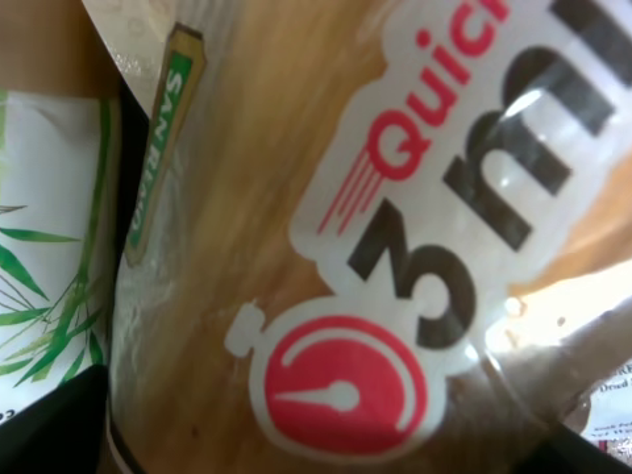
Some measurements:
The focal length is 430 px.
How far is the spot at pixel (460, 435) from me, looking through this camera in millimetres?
Approximately 59 mm
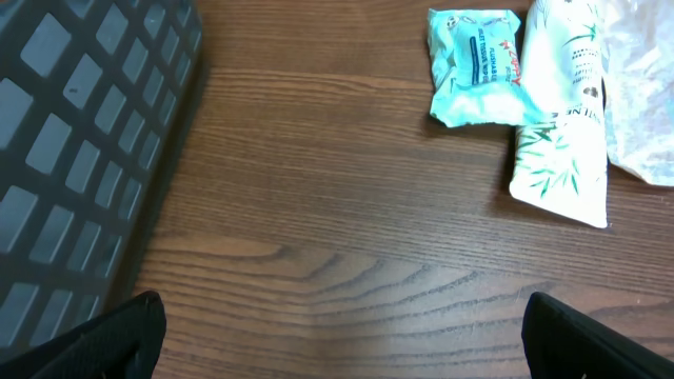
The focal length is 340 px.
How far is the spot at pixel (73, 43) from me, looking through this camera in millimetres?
Approximately 159 mm
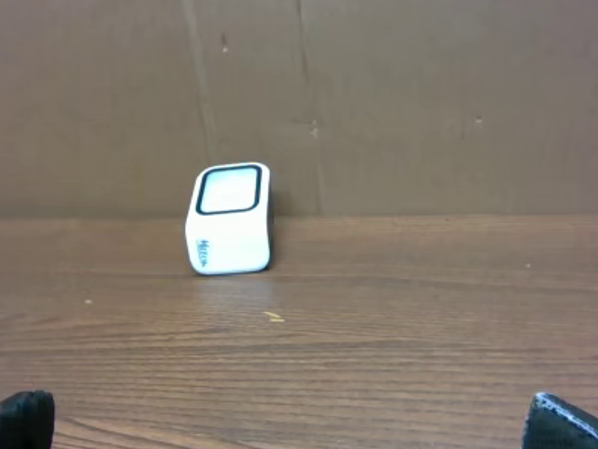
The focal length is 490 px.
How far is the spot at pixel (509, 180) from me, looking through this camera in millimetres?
Approximately 580 mm
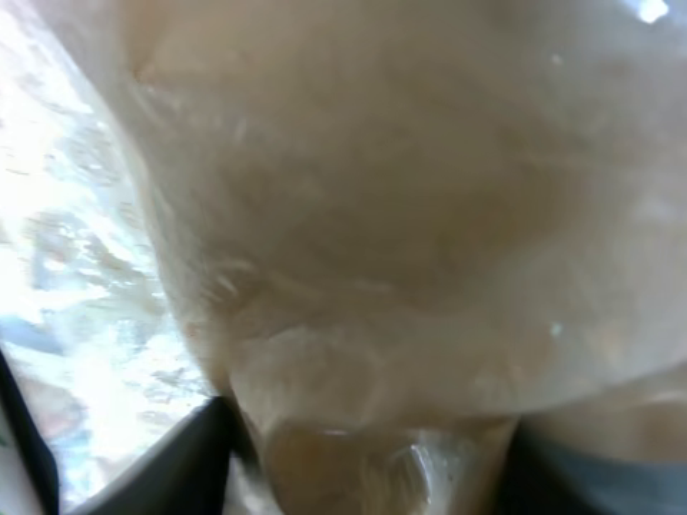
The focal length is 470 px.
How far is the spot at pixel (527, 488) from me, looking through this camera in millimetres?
Approximately 63 mm
